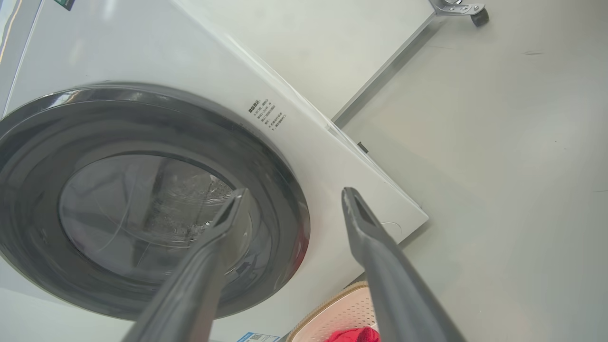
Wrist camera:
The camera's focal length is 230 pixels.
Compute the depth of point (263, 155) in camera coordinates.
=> 350mm
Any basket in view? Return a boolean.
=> true
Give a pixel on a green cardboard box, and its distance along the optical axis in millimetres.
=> not in frame
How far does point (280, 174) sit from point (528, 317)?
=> 448mm
